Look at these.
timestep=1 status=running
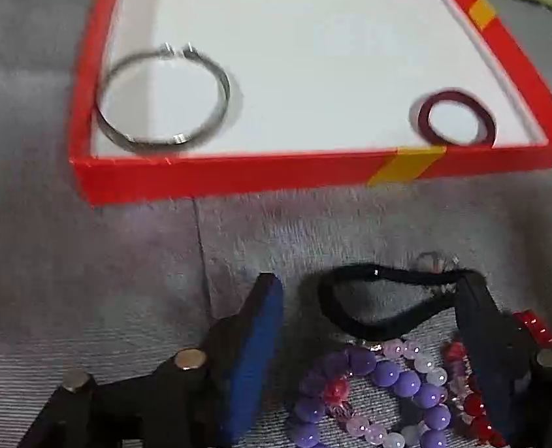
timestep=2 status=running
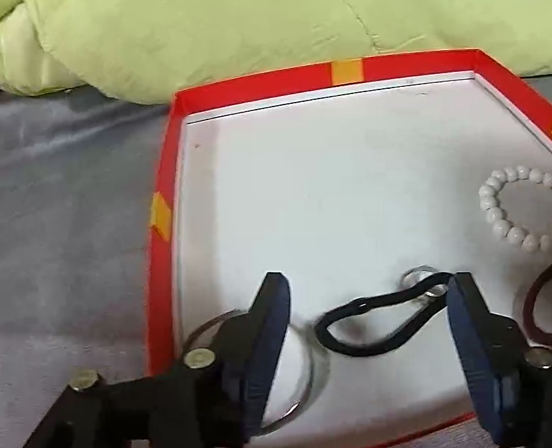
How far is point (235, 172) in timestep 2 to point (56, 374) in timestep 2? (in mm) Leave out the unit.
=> 170
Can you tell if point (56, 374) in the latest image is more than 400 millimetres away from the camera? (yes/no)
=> No.
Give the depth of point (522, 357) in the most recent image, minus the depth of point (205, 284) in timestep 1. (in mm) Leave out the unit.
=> -69
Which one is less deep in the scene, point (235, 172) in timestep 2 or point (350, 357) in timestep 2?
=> point (350, 357) in timestep 2
